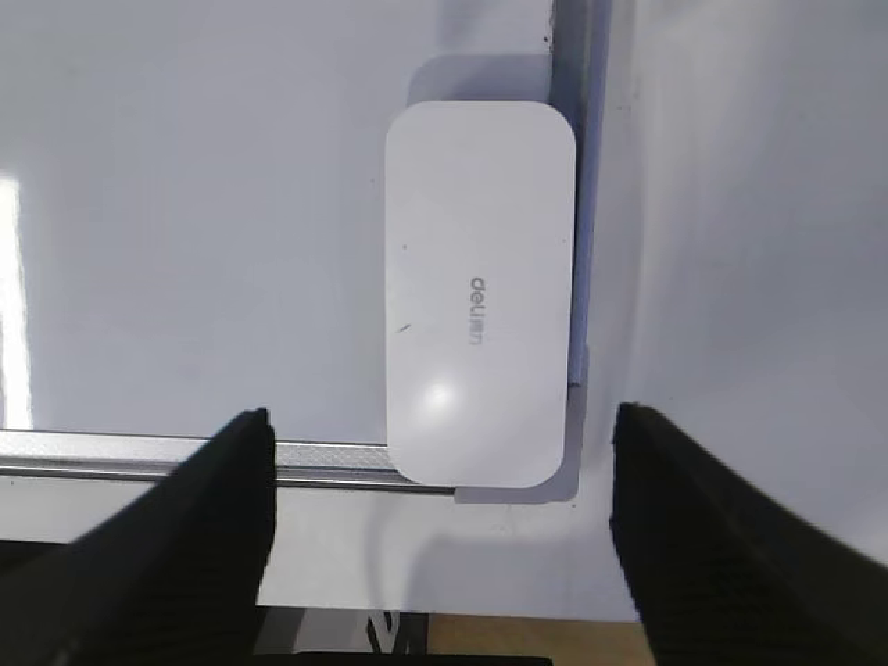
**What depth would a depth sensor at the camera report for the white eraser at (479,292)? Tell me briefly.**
Approximately 9 in.

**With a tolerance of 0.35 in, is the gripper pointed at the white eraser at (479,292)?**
no

